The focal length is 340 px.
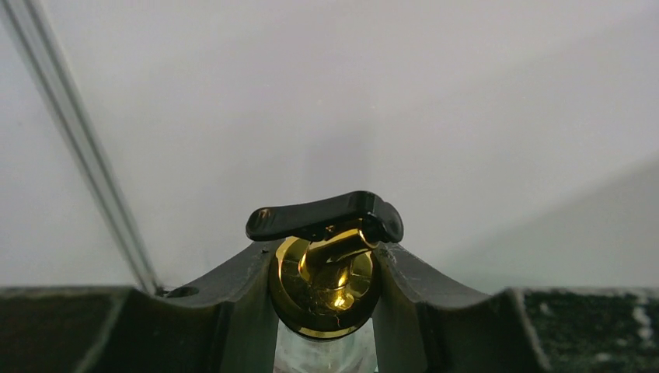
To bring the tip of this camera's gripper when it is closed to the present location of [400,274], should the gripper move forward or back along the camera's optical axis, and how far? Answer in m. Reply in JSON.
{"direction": "back", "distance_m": 0.058}

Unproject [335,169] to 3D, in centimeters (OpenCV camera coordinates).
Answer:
(0.5, -2.7, 50.7)

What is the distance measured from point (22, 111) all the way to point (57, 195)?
0.126 m

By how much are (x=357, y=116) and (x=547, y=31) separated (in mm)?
238

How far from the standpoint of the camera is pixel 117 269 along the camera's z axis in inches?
25.22

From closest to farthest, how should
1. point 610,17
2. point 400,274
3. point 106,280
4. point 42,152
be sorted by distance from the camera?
point 400,274 → point 610,17 → point 42,152 → point 106,280

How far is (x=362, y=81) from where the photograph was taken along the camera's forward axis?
0.424 m

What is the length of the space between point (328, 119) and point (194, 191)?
10.75 inches

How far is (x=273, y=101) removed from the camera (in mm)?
453

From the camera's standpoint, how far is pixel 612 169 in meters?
0.461

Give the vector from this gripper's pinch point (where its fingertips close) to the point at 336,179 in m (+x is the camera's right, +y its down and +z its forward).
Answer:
(0.009, -0.031, 0.369)

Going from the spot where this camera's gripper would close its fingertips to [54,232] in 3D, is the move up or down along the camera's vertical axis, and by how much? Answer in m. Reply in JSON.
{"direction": "down", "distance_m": 0.048}

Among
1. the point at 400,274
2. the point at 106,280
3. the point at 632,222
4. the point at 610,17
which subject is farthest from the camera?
the point at 106,280

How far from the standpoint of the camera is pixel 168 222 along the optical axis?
2.053 feet

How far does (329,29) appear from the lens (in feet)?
1.287

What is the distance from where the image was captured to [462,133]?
1.478 feet

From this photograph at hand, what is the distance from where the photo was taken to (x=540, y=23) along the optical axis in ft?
1.212

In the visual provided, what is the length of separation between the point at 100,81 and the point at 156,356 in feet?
1.825

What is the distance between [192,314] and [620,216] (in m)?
0.655

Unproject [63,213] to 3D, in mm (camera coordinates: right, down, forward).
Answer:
(-402, 39, 495)

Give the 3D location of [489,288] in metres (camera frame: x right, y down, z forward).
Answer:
(0.304, 0.196, 0.639)

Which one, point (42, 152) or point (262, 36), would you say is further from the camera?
point (42, 152)

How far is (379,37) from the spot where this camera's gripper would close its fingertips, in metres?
0.317

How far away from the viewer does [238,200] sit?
0.570 meters

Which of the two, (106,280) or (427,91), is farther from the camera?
(106,280)

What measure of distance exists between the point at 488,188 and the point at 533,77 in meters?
0.167
